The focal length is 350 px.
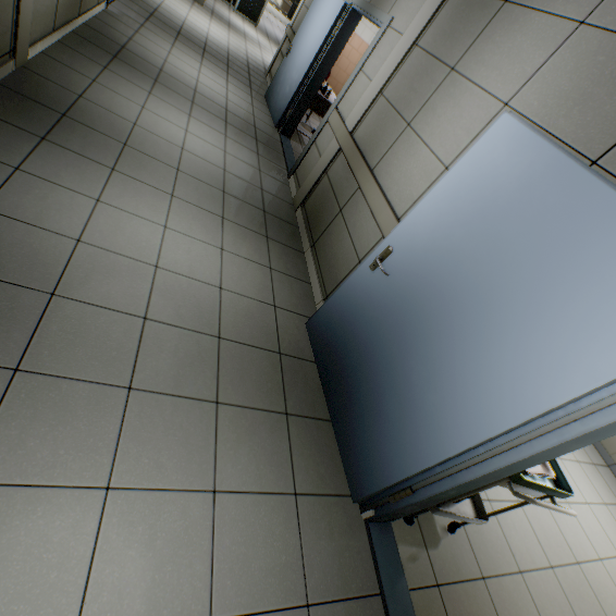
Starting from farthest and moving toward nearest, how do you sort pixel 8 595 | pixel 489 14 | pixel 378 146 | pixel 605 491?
pixel 605 491
pixel 378 146
pixel 489 14
pixel 8 595

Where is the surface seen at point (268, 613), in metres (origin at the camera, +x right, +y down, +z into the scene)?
(-0.18, 1.40, 1.60)

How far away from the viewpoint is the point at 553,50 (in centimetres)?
206

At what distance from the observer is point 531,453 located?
1.56 meters

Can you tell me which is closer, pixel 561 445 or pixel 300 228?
pixel 561 445

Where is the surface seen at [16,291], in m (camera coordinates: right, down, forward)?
(-1.57, -0.09, 1.86)

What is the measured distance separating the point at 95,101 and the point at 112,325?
2.76 metres

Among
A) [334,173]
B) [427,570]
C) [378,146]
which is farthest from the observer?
[334,173]

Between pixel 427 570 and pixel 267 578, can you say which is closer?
pixel 267 578

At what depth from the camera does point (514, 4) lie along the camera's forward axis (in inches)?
95.5

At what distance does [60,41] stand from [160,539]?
16.5ft

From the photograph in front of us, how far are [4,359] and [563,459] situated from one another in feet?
18.5

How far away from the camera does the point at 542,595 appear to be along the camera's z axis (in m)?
2.69

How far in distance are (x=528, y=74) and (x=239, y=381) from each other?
8.73 feet

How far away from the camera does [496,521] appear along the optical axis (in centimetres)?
293

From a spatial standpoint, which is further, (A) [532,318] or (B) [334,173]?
(B) [334,173]

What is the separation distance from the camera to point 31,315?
182 centimetres

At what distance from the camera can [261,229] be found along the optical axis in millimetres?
3741

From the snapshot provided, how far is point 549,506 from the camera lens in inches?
72.5

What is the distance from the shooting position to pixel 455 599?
2.23m

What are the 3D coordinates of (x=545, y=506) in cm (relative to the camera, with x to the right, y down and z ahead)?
(123, 103, 183)

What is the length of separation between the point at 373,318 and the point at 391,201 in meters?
1.12

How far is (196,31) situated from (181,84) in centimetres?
364
